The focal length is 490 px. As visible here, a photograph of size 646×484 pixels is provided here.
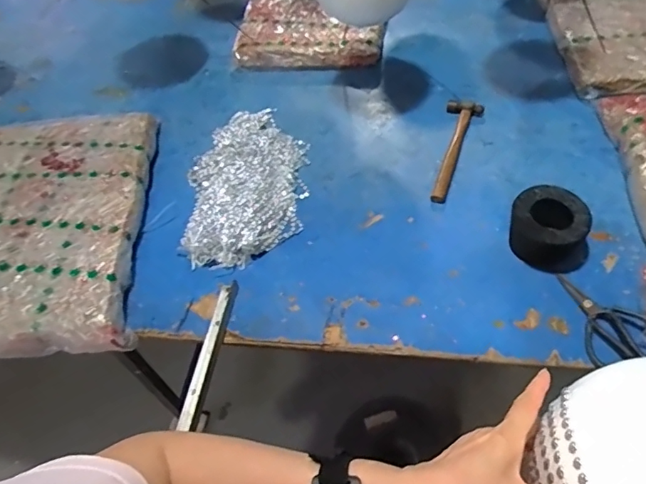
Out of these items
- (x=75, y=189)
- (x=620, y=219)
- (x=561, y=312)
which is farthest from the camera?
(x=75, y=189)

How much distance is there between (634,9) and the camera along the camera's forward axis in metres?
1.150

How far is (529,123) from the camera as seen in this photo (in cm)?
101.1

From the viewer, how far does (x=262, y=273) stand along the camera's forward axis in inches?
33.37

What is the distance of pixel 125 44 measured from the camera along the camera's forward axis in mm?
1444

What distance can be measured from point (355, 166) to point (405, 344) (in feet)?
1.377

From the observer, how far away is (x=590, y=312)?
28.24 inches

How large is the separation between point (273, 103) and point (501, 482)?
0.993 metres

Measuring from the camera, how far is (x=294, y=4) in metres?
1.336

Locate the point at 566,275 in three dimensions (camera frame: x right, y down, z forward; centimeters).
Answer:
(38.9, 5.3, 76.5)

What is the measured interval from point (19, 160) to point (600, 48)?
1272mm

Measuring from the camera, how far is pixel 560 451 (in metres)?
0.339

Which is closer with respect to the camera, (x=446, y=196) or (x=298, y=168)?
(x=446, y=196)

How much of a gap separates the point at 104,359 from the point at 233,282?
4.518 ft

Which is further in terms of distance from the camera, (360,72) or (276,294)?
(360,72)

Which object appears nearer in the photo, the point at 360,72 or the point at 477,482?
the point at 477,482

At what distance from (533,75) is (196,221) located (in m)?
0.819

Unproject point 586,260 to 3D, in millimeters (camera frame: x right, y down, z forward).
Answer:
(437, 31, 792)

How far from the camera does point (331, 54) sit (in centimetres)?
118.2

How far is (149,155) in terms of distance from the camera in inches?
41.39

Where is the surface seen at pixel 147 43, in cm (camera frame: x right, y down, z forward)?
(-49.5, -56.0, 141.0)

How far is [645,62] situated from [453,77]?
1.318 ft

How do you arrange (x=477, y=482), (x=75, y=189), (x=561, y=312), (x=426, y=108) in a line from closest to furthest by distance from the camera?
(x=477, y=482) < (x=561, y=312) < (x=75, y=189) < (x=426, y=108)
